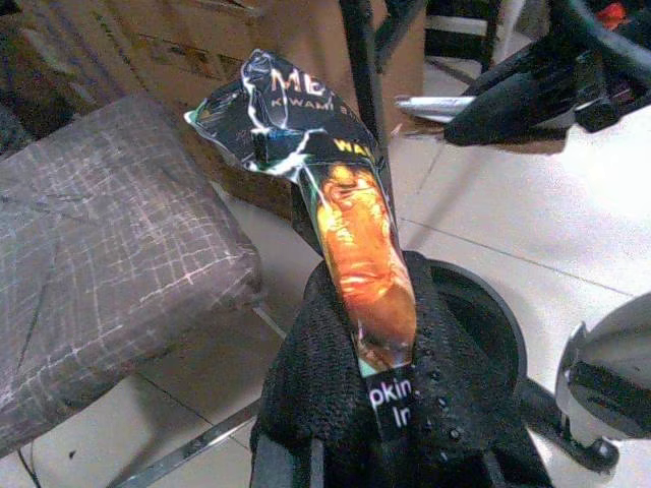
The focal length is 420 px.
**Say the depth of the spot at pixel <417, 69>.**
941 mm.

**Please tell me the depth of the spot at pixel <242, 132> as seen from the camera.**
82 mm.

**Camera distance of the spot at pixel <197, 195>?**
473 mm.

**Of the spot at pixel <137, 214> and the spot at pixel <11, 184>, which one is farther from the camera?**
The spot at pixel <11, 184>.

